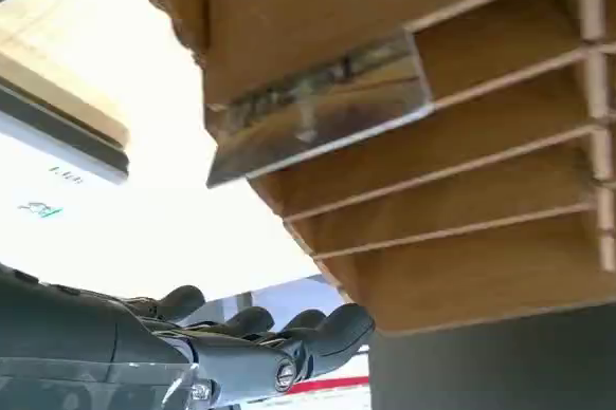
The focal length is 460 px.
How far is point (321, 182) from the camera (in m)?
0.168
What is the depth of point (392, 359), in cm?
27.7
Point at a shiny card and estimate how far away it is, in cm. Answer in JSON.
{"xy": [318, 109], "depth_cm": 11.1}
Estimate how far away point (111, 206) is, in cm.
38.5
